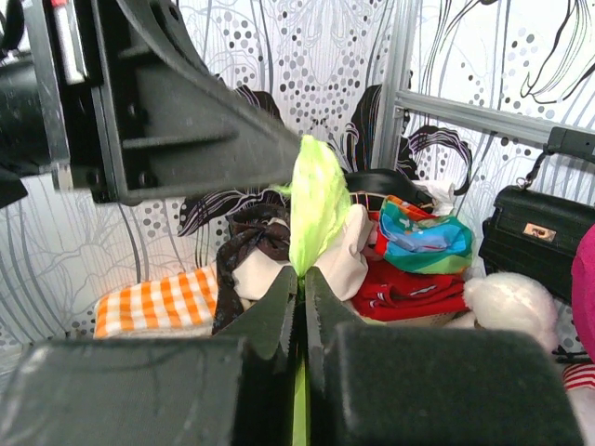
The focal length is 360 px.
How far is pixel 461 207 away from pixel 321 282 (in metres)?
0.715

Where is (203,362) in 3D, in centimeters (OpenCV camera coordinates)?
(-0.9, 1.2, 3.2)

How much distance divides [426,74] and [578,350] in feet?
1.912

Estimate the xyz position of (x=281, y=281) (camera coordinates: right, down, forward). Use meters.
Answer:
(-0.006, 0.018, 0.125)

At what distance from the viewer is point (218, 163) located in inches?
5.69

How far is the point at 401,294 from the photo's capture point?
2.088ft

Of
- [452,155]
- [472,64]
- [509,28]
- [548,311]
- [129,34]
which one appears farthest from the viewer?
[452,155]

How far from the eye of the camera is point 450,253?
0.706 m

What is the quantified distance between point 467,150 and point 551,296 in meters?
0.314

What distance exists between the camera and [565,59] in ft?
1.737

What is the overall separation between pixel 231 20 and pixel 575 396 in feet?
2.560

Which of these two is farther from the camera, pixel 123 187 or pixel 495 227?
pixel 495 227

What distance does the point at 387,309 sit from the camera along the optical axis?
24.01 inches

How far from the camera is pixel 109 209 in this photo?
669 millimetres

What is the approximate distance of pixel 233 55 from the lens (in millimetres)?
646

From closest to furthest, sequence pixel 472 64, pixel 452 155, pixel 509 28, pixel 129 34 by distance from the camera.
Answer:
pixel 129 34 < pixel 509 28 < pixel 472 64 < pixel 452 155

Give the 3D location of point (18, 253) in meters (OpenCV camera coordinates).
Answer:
(-0.494, 0.044, 0.627)

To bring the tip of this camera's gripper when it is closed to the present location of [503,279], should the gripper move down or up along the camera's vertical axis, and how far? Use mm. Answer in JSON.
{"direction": "down", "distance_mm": 62}

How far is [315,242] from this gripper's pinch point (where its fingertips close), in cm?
3.3

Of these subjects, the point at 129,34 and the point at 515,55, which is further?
the point at 515,55

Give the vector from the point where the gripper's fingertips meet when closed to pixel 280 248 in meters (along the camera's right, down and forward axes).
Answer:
(-0.039, 0.024, 0.603)

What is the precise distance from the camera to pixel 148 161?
0.151m

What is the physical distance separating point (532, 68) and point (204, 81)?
629mm

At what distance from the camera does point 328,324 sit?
8.5cm

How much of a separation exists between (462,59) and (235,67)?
0.426m

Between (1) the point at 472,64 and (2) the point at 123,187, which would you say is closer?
(2) the point at 123,187

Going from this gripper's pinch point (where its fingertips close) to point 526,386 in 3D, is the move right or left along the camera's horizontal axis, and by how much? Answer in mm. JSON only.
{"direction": "right", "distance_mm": 19}
